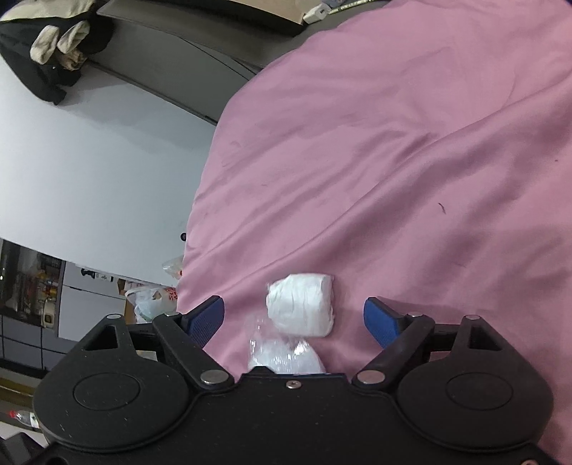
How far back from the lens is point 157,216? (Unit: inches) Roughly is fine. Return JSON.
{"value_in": 44}

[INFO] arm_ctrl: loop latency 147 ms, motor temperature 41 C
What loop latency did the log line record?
The log recorded a loop latency of 147 ms.

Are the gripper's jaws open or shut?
Open

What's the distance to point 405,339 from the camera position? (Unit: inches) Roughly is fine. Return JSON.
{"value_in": 3}

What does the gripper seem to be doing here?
Reaching to pick something up

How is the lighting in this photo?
Soft and fairly even

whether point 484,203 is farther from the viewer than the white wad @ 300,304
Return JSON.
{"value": false}

